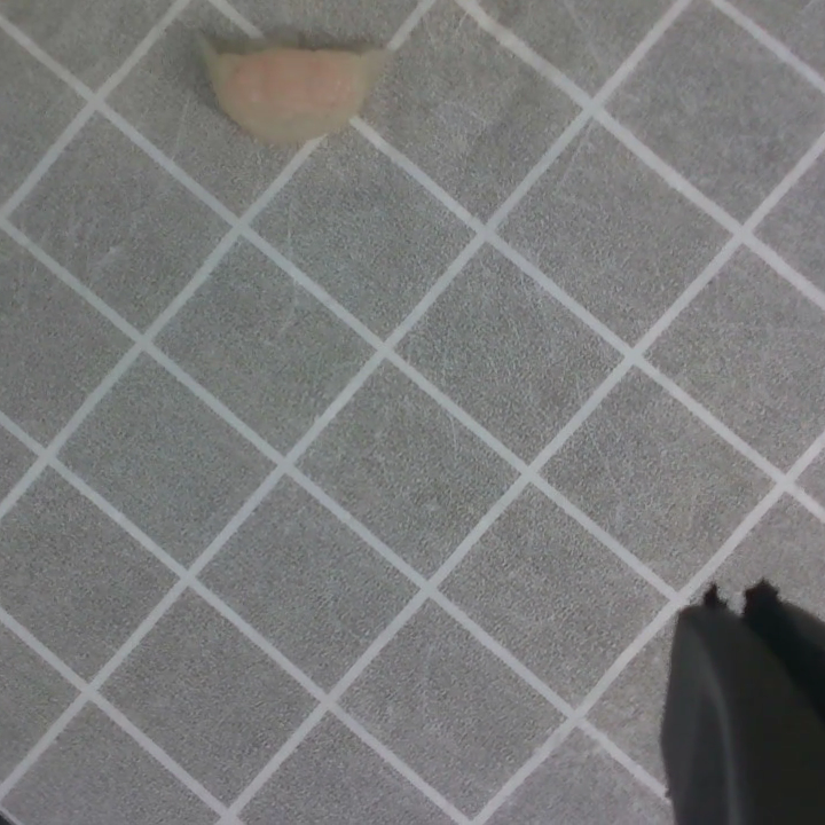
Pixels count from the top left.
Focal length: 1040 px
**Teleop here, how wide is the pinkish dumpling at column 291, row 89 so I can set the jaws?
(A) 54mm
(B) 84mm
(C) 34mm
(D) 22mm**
(D)

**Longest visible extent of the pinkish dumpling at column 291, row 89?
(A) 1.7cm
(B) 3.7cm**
(B)

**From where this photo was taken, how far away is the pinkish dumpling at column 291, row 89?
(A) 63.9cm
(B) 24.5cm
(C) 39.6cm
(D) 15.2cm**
(B)

